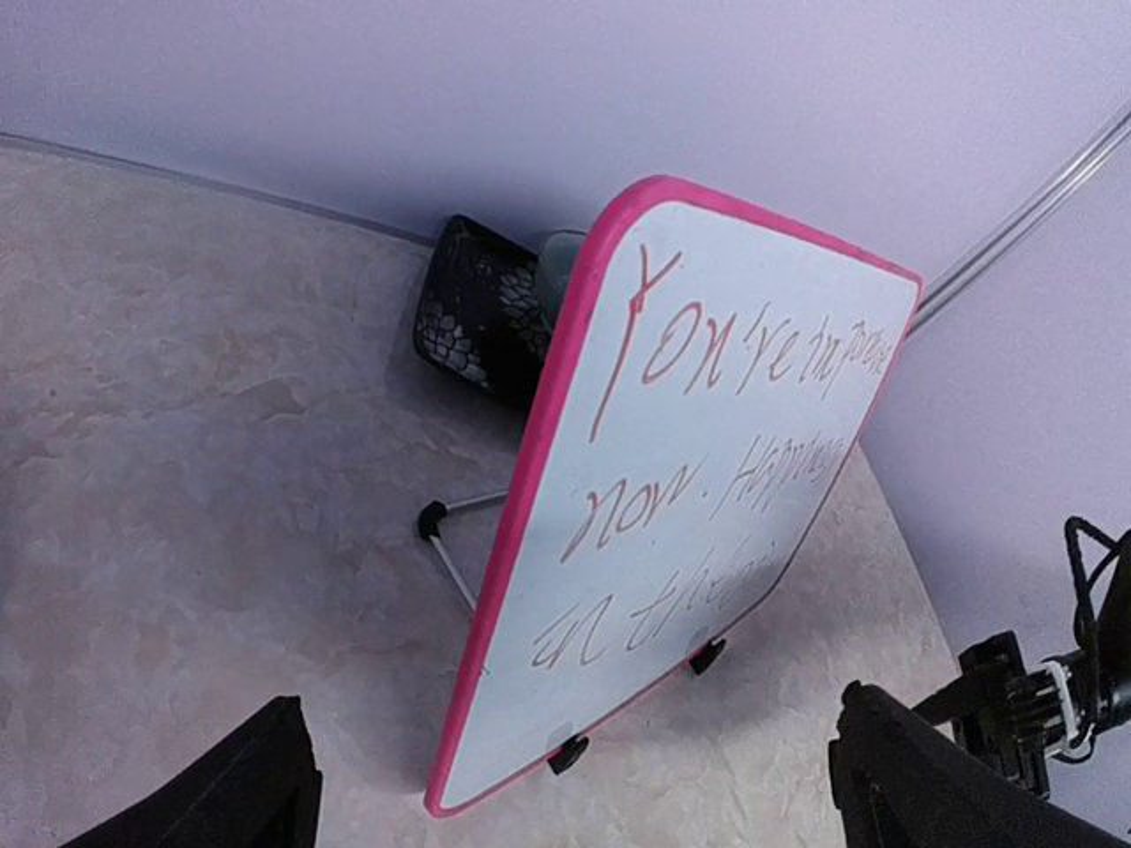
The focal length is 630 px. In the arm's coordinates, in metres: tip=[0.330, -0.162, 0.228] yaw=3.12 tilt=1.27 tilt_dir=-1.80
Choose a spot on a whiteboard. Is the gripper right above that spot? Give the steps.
Whiteboard: pixel (728, 336)
Spot straight below the gripper: (302, 816)
Error right in the image ≈ 0.055 m
Error up in the image ≈ 0.127 m
Image right, in the arm's axes = (cos(yaw), sin(yaw)) = (cos(3.12), sin(3.12)) = (-1.000, 0.022)
Image up, in the arm's axes = (-sin(yaw), cos(yaw)) = (-0.022, -1.000)
Move = error right × image right + error up × image up = 0.055 × (-1.000, 0.022) + 0.127 × (-0.022, -1.000) = (-0.058, -0.126) m
New position = tip + move = (0.330, -0.162) + (-0.058, -0.126) = (0.272, -0.288) m
Distance to move = √((-0.058)² + (-0.126)²) = 0.139 m
Lined up (within 0.02 m)? 0.139 ≥ 0.02, so no
